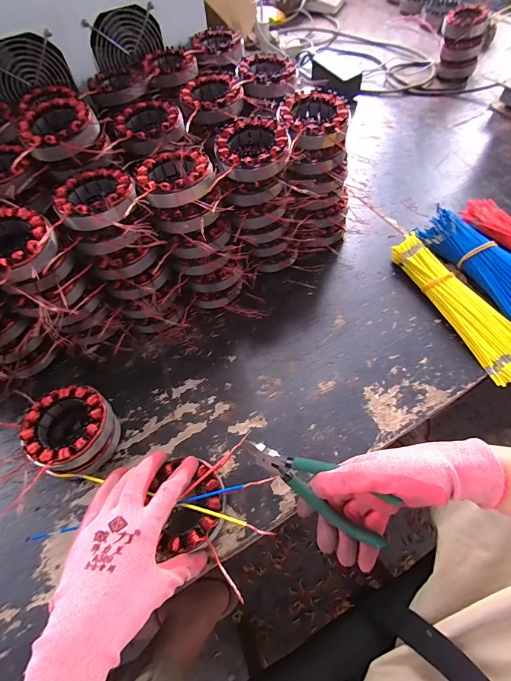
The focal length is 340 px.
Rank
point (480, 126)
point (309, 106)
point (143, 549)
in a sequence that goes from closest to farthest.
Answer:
point (143, 549) < point (309, 106) < point (480, 126)

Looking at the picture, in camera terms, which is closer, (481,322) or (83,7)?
(481,322)

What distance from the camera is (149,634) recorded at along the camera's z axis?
0.531 m

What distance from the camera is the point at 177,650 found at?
525mm

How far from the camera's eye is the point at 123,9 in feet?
1.662

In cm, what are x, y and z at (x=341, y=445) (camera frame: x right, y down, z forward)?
(9.7, 11.9, 37.8)

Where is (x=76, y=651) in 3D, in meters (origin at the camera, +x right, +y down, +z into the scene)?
(-0.114, 0.198, 0.213)

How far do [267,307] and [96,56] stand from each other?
18.57 inches

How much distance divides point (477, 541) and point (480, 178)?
599 mm

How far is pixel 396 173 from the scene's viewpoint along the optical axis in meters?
0.636

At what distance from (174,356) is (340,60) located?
95.6cm

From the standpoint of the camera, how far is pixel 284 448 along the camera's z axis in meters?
0.382

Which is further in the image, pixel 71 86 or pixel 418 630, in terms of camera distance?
pixel 71 86

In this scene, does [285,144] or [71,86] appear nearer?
[285,144]

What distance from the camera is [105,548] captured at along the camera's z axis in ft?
0.843

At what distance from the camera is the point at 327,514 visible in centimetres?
31.9

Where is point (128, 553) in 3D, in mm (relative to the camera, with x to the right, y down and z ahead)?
(-96, 162, 255)

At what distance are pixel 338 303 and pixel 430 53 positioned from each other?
2.813 feet

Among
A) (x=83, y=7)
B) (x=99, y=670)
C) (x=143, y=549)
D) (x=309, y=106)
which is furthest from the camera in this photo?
(x=83, y=7)

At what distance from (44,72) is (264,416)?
591 mm

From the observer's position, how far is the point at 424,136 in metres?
0.705

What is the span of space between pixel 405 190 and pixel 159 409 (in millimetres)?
562

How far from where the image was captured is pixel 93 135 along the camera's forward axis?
1.293 feet
